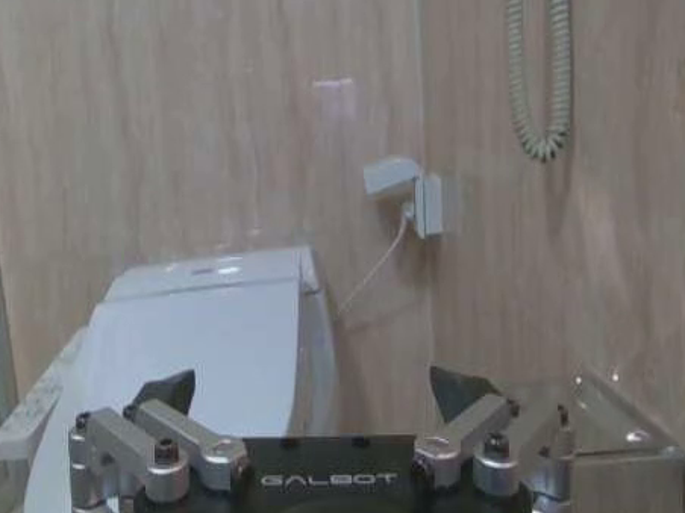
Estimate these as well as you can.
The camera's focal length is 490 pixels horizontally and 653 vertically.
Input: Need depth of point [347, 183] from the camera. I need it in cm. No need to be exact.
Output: About 111 cm from the camera.
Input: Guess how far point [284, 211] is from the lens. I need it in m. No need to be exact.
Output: 1.12 m or so.
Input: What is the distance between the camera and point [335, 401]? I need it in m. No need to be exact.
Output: Approximately 0.95 m.
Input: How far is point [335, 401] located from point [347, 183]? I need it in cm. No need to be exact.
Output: Estimated: 37 cm.
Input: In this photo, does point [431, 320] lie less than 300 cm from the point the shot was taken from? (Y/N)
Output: Y
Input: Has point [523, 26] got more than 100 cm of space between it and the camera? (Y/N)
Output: N
